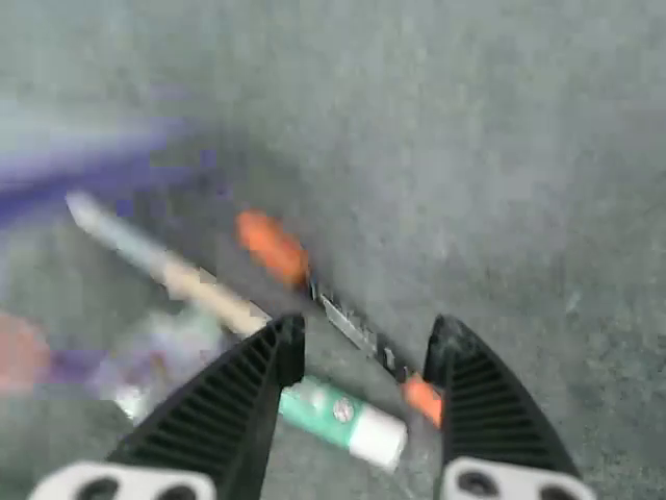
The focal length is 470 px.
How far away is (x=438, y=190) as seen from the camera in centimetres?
25.1

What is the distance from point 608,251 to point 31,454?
0.304 metres

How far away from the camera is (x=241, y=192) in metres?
0.263

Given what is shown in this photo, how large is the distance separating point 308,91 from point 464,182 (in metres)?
0.107

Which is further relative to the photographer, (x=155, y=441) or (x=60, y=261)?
(x=60, y=261)

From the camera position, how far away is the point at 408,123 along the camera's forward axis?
26.4cm

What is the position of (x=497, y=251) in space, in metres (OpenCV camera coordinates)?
(0.079, 0.001, 0.239)

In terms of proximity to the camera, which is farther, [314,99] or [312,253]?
[314,99]

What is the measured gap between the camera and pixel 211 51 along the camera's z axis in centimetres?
29.4

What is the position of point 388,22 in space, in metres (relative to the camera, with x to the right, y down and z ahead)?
(0.028, -0.138, 0.286)

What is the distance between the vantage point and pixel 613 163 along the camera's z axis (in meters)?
0.245

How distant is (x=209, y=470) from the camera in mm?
80

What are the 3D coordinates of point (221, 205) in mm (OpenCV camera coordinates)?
(-68, -25, 262)

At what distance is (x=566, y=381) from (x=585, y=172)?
10.7 cm

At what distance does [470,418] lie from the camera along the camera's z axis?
9.1cm

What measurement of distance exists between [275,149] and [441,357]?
18.8 centimetres

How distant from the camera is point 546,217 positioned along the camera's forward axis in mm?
241

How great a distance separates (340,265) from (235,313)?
0.194ft

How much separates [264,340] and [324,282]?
0.127 meters

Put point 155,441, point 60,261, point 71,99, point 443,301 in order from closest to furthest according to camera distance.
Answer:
point 155,441 < point 443,301 < point 60,261 < point 71,99

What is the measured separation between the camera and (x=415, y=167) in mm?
256

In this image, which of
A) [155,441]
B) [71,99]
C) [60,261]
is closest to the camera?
[155,441]

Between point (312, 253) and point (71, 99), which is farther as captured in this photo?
point (71, 99)
